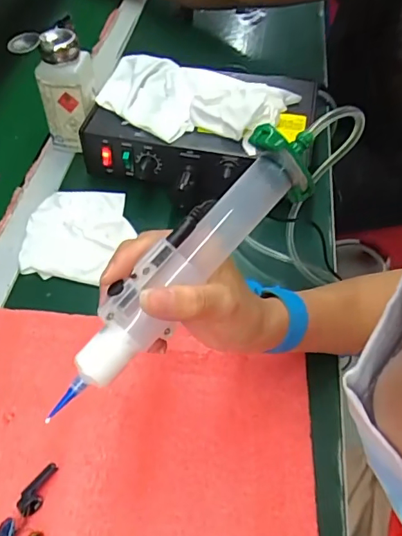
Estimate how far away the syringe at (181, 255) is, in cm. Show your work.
Opposite edges: (310, 131), (46, 420)
Actual size ≈ 21.6 cm
Size in the image = sqrt((310 - 46)^2 + (420 - 131)^2) = 391 px
Focal length ≈ 480 px
Depth = focal length * actual size / size in the image = 480 * 21.6 / 391 = 26.5 cm
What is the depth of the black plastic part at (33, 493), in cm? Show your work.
Opposite edges: (49, 463), (24, 518)
Actual size ≈ 4.0 cm
Size in the image = sqrt((49 - 24)^2 + (518 - 463)^2) = 60 px
Depth = focal length * actual size / size in the image = 480 * 4.0 / 60 = 32.0 cm
